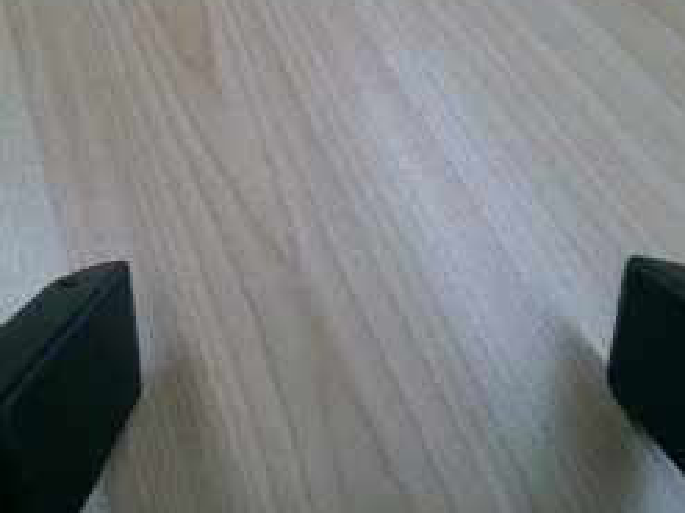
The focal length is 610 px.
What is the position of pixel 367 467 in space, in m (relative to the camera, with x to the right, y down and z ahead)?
(0.004, 0.033, 0.095)

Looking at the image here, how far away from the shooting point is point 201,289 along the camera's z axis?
0.355 ft

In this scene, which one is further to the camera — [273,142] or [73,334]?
[273,142]

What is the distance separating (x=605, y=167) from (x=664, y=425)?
61mm

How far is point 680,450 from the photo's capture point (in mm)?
76

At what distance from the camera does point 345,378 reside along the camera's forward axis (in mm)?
101

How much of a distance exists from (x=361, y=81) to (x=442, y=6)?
0.03 metres

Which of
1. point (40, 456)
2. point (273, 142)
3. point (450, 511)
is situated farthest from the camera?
point (273, 142)

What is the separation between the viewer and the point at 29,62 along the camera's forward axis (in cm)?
13.3

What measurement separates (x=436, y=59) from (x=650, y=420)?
88 millimetres

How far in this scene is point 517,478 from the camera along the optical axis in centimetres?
9.5

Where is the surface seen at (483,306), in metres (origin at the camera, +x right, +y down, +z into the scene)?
(0.025, 0.009, 0.109)

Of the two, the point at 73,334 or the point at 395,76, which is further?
the point at 395,76

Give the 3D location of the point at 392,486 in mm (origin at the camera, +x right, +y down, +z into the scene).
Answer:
(8, 36, 94)

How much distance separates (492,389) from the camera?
0.10 meters

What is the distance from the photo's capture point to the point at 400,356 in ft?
0.34

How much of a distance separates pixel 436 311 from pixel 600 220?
0.126 feet

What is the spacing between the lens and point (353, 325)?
10.6cm

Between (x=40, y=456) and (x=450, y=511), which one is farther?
(x=450, y=511)

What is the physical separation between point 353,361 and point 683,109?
0.301ft

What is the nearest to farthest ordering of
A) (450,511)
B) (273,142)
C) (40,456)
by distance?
(40,456)
(450,511)
(273,142)

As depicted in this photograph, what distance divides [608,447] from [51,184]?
0.367ft

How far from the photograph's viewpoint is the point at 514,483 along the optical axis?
0.310ft
